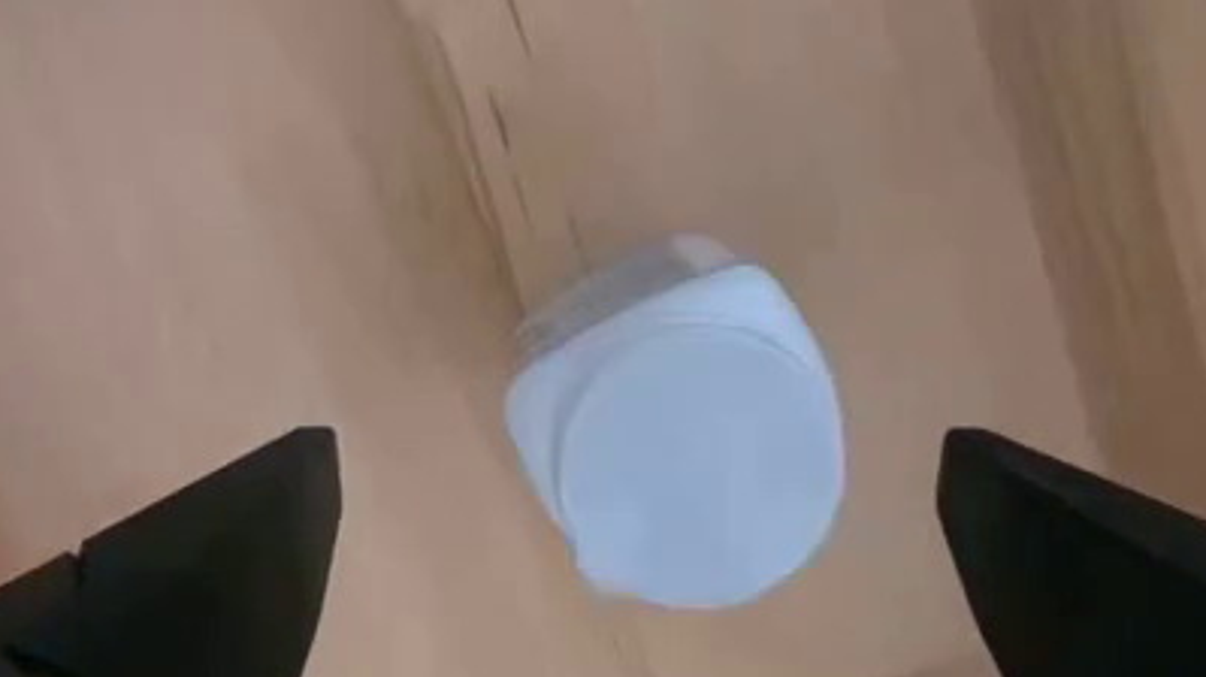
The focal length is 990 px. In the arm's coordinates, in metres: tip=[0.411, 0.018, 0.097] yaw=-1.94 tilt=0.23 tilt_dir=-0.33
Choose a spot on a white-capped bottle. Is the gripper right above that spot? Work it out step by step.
White-capped bottle: pixel (678, 427)
Spot straight below the gripper: (639, 416)
Gap right in the image ≈ 0.005 m
Gap up in the image ≈ -0.001 m
Image right, in the arm's axes = (cos(yaw), sin(yaw)) = (cos(-1.94), sin(-1.94)) = (-0.361, -0.933)
Image up, in the arm's axes = (-sin(yaw), cos(yaw)) = (0.933, -0.361)
Move = gap right × image right + gap up × image up = 0.005 × (-0.361, -0.933) + (-0.001) × (0.933, -0.361) = (-0.003, -0.004) m
New position = tip + move = (0.411, 0.018) + (-0.003, -0.004) = (0.408, 0.014) m
Distance to move = √((-0.003)² + (-0.004)²) = 0.005 m
Lined up (within 0.02 m)? 0.005 < 0.02, so yes
